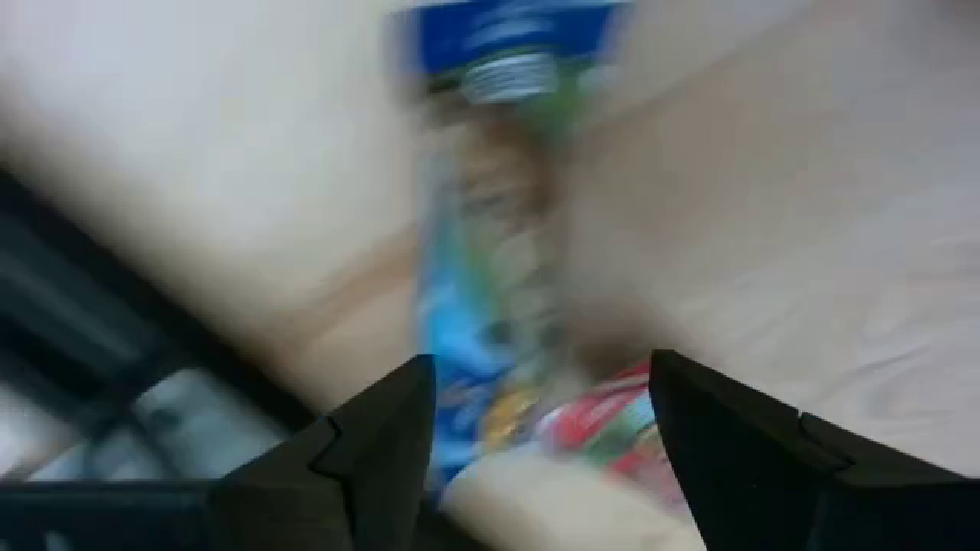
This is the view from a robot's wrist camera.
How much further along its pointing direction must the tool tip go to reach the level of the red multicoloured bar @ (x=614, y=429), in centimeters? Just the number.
1.5

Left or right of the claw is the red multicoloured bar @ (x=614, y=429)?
right

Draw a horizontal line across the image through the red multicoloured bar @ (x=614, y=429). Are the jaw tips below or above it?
above

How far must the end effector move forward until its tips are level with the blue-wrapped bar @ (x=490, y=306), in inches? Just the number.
0.2

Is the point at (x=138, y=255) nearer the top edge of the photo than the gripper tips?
yes

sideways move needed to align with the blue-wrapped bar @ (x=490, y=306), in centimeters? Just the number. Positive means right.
-1.1

